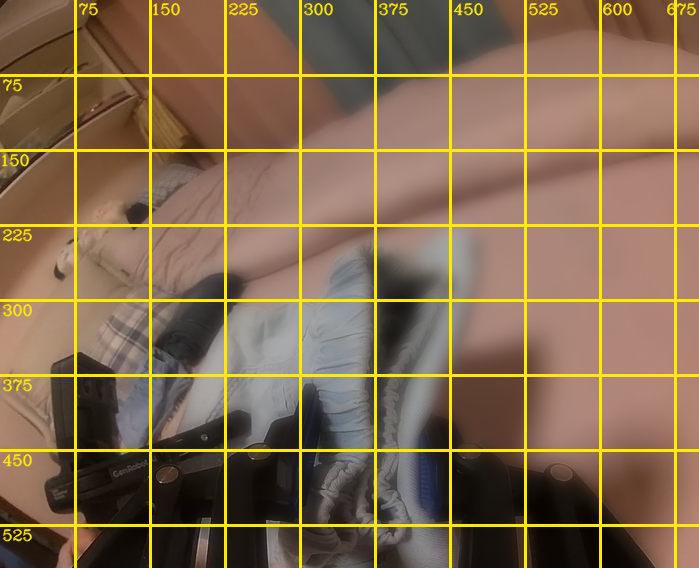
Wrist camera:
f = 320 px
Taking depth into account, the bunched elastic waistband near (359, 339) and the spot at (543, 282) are 26.8 cm apart.
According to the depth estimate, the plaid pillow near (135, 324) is 78.0 cm from the camera.
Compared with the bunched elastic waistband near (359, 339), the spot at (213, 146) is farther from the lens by 146.3 cm.
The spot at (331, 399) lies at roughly 10.3 cm from the camera.
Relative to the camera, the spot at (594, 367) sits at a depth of 19.4 cm.
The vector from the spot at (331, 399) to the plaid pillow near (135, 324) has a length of 92.7 cm.
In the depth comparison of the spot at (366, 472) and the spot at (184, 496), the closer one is the spot at (184, 496).
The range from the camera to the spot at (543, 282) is 28.5 cm.
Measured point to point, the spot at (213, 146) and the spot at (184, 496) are 187.4 cm apart.
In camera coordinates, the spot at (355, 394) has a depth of 9.8 cm.
